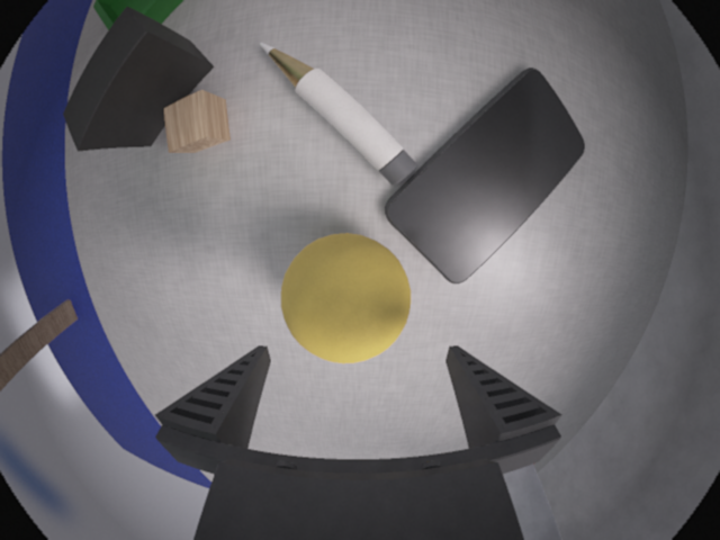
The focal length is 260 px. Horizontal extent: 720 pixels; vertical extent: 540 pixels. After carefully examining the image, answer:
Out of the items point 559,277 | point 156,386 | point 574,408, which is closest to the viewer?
point 559,277

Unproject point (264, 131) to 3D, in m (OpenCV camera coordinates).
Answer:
(-0.056, -0.081, 0.128)

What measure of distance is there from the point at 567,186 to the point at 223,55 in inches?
9.86

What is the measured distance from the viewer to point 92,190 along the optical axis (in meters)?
0.13

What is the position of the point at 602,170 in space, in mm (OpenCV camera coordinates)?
(193, -79, 128)

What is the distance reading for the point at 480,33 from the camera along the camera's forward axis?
99 millimetres

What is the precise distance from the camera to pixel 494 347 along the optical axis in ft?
0.62

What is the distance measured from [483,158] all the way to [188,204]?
0.621ft

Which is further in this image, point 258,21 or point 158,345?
point 158,345

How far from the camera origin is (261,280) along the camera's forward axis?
165mm

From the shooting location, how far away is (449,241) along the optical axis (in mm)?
145

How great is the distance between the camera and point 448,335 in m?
0.18

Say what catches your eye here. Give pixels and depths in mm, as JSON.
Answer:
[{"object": "marker", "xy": [345, 116], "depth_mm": 110}, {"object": "block", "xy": [196, 123], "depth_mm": 100}, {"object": "ball", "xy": [345, 298], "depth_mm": 98}, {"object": "phone", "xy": [487, 177], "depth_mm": 130}, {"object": "box", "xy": [147, 92], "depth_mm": 82}]

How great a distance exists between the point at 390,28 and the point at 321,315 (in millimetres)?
164

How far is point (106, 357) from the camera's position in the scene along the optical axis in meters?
1.44

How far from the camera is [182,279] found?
0.542 feet

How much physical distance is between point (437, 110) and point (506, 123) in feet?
0.14
